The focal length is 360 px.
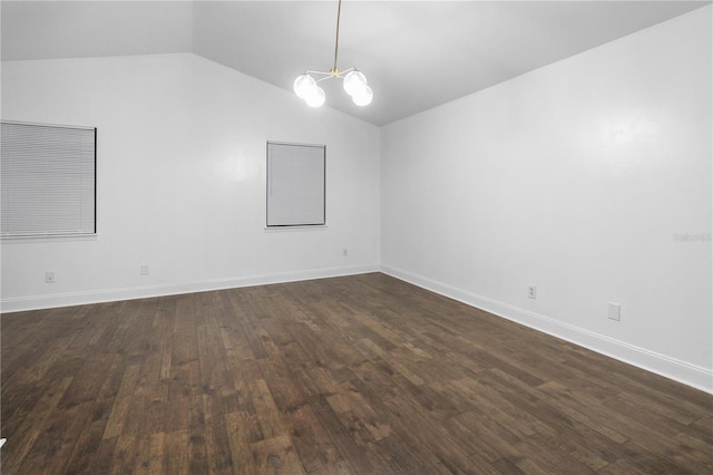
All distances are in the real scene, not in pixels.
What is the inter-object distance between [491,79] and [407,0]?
1.33 meters

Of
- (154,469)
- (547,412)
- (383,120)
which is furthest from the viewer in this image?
(383,120)

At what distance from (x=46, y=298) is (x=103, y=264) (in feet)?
2.05

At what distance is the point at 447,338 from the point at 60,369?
9.71 ft

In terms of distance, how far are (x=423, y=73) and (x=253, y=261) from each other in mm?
3291

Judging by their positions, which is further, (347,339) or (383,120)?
(383,120)

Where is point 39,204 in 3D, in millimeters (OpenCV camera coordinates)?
(-3483, -361, 3965)

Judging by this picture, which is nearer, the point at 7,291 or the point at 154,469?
the point at 154,469

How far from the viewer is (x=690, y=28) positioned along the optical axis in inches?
91.6

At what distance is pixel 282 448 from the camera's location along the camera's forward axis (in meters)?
1.75

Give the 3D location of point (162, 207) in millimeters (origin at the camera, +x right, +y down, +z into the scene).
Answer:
(-2448, -372, 4543)

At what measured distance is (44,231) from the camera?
13.1 ft

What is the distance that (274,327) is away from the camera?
3.46 metres

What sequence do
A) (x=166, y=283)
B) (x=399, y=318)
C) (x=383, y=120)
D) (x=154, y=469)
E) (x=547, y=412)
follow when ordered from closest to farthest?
(x=154, y=469)
(x=547, y=412)
(x=399, y=318)
(x=166, y=283)
(x=383, y=120)

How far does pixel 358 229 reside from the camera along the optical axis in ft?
19.4

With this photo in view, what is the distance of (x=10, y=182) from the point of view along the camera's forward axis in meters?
3.83

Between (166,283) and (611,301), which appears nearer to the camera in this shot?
(611,301)

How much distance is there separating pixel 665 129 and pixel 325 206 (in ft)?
13.4

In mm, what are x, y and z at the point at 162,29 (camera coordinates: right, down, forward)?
(-2079, -2222, 3859)

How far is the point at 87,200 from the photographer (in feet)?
13.7

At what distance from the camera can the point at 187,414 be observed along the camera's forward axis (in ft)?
6.66

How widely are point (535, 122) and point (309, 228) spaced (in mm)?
3339

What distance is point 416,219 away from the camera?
5.17m
